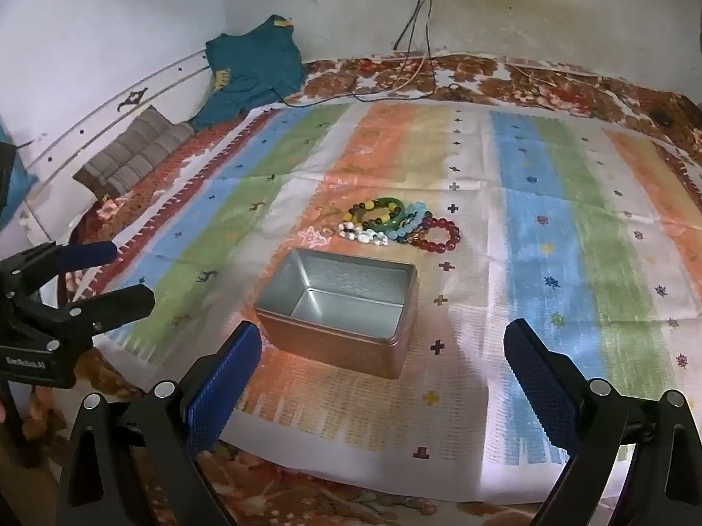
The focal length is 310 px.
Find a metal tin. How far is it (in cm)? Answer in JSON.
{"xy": [332, 308], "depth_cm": 34.1}
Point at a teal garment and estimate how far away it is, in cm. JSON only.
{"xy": [262, 61], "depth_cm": 95.7}
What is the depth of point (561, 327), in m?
0.296
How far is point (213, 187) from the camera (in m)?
0.567
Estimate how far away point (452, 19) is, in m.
0.873
